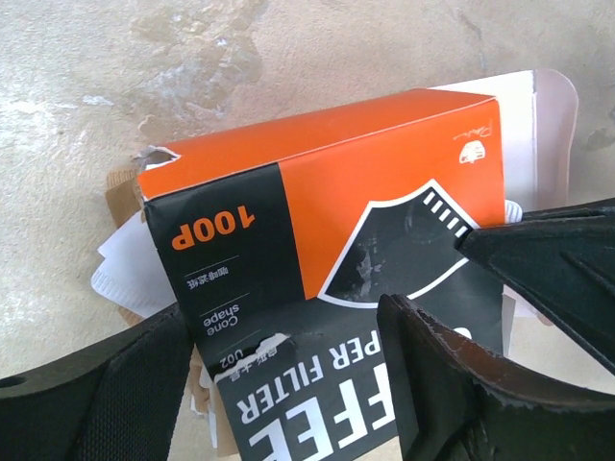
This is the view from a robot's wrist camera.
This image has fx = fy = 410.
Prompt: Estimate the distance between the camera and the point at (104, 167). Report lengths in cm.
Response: It's roughly 15.5 cm from the lens.

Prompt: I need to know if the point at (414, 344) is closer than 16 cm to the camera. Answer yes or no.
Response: yes

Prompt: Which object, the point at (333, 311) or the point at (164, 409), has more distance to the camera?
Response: The point at (333, 311) is the farther one.

